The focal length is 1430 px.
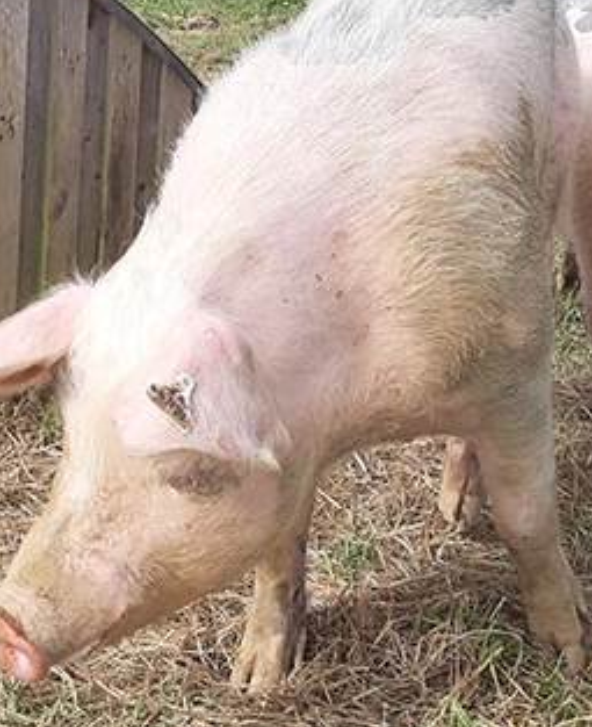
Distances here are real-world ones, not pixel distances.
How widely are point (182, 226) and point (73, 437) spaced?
42cm

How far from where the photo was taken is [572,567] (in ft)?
11.9

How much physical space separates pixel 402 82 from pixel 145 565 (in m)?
1.10

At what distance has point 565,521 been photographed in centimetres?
389

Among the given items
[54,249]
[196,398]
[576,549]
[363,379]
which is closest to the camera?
[196,398]

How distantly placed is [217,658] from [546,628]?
75cm

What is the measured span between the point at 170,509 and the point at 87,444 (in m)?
0.17

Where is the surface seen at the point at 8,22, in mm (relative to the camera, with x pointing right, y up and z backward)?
(-844, 998, -4118)

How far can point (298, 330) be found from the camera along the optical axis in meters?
2.45

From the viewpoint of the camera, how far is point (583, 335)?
5.33 meters

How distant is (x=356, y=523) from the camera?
12.8 feet

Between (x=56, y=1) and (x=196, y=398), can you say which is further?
(x=56, y=1)

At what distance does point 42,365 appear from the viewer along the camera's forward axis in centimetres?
245

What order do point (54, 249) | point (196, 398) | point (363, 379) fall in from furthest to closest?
1. point (54, 249)
2. point (363, 379)
3. point (196, 398)

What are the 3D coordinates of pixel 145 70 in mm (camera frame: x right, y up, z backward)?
(-494, 956, -4606)

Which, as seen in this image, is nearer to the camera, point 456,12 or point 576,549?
point 456,12

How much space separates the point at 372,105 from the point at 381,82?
0.25 feet

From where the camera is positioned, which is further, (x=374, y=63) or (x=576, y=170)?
(x=576, y=170)

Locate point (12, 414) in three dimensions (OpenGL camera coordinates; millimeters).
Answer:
(-855, -151, -4356)

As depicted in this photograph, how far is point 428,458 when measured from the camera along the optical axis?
435 centimetres

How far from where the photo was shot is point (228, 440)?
2.09 meters

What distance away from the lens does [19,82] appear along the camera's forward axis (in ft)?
13.8

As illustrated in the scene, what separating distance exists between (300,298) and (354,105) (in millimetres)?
460
